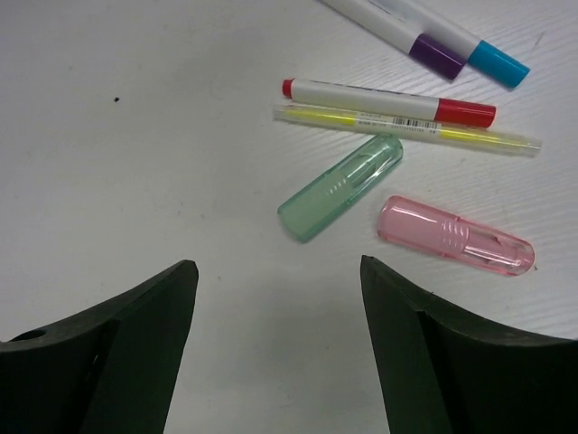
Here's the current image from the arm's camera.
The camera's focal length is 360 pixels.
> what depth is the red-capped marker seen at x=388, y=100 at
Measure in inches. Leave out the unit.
8.2
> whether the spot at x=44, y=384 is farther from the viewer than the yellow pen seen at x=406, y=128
no
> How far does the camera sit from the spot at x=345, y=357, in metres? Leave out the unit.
0.232
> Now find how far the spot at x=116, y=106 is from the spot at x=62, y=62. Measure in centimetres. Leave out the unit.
6.1
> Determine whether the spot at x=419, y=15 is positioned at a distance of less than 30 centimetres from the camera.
yes
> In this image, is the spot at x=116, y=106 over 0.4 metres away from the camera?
no
